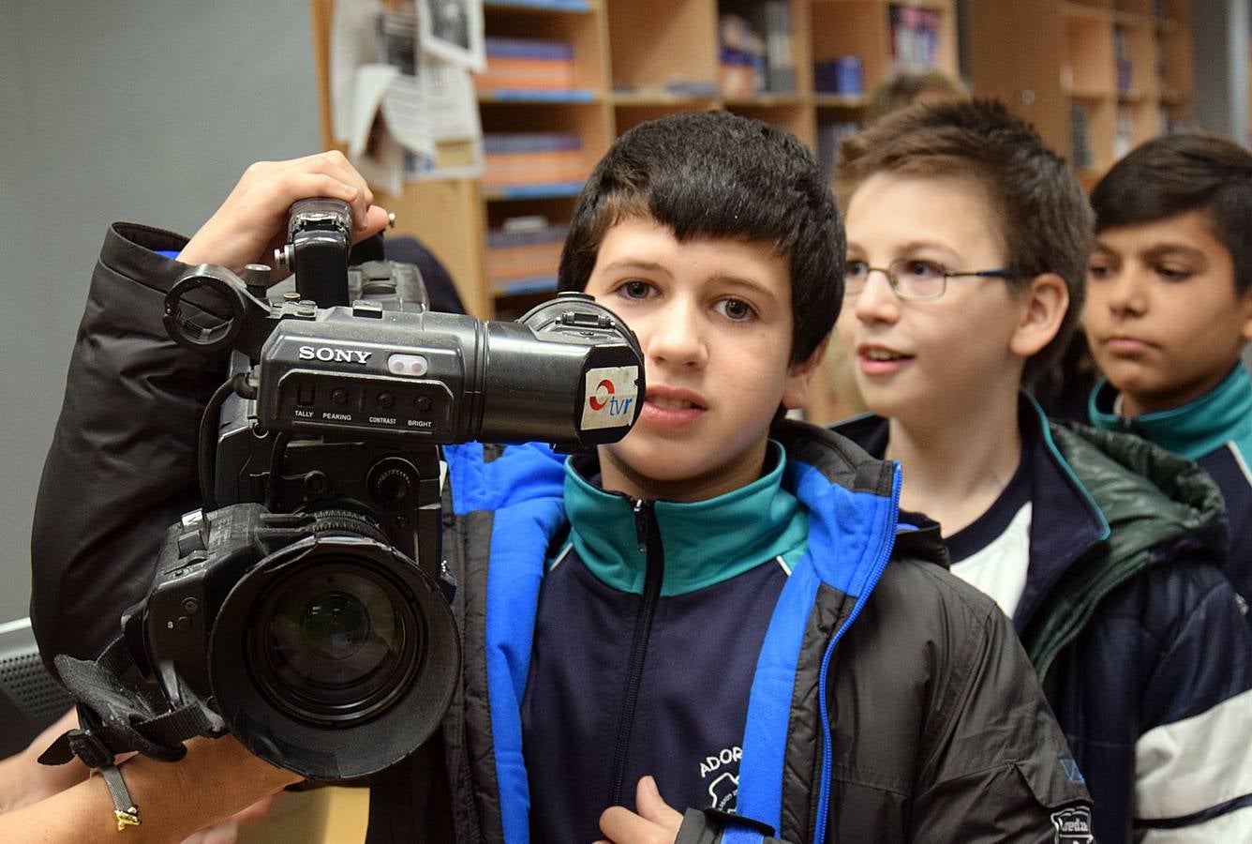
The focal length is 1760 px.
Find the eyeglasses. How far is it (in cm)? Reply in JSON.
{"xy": [912, 277], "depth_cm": 154.0}
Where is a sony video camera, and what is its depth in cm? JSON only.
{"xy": [350, 491], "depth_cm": 97.1}
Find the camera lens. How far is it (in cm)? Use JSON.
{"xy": [335, 641], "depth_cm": 96.7}
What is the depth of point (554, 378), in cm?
94.2
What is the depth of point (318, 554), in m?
0.928
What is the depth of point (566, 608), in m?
1.210
